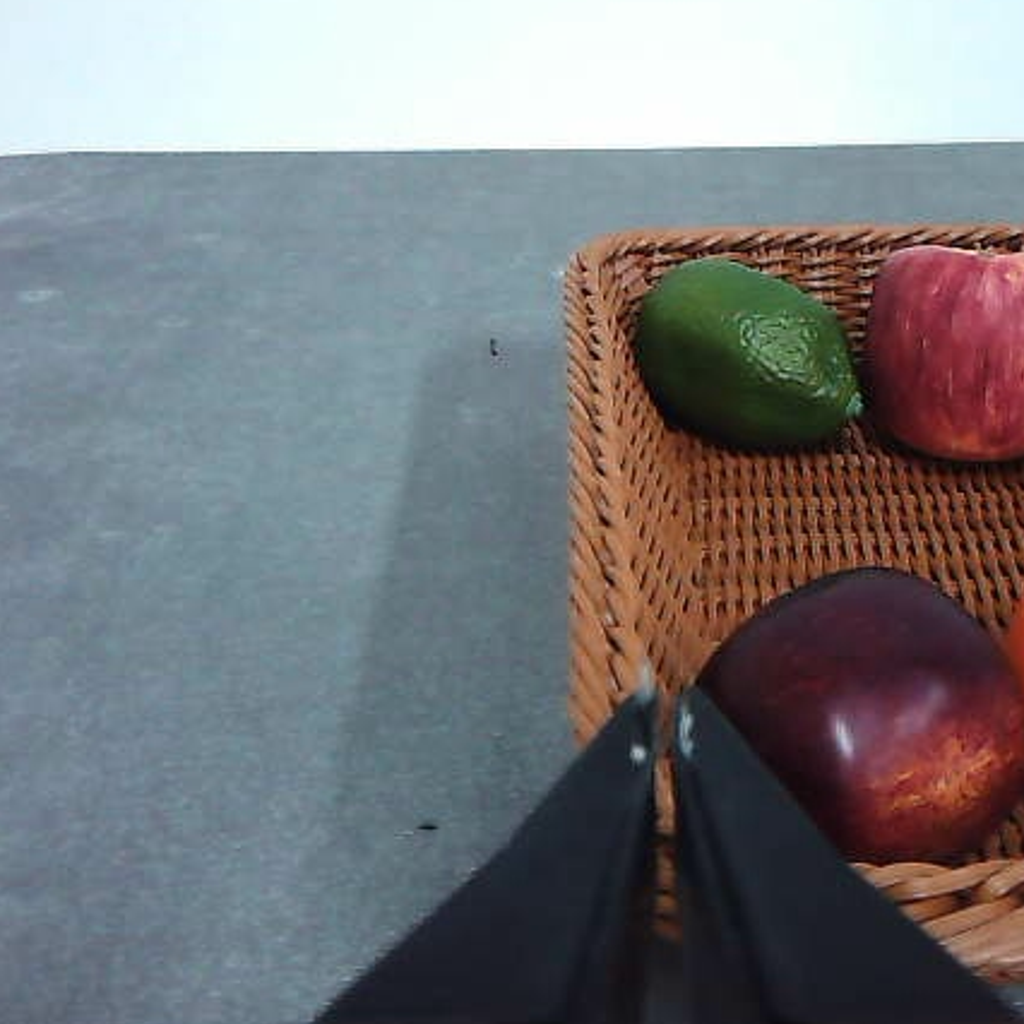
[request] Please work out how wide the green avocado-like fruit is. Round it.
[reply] 2 inches.
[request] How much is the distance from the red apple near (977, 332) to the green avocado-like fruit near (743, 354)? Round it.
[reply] 3 inches.
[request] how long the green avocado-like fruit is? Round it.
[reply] 3 inches.
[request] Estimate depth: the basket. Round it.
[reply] 13 inches.
